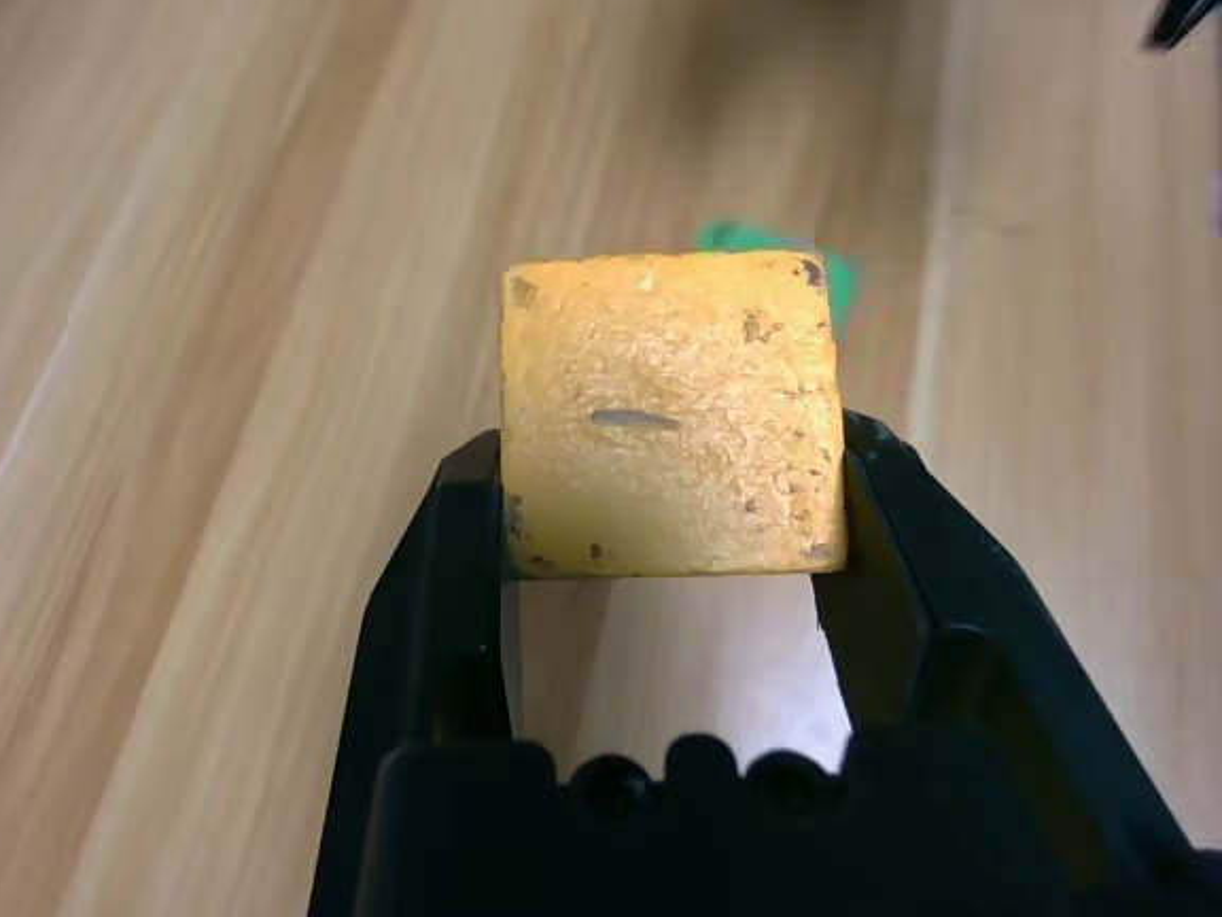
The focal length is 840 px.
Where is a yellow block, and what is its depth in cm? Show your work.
Pixel: (675, 414)
Opposite edges: (502, 419), (841, 409)
Span in the image = √((841 - 502)² + (419 - 409)²) = 339 px
Real span ≈ 4.4 cm
Distance from the camera = focal length × real span / span in the image = 840 × 4.4 / 339 = 10.9 cm
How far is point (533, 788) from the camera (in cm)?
6.0
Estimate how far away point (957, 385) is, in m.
0.270
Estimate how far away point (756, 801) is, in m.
0.059
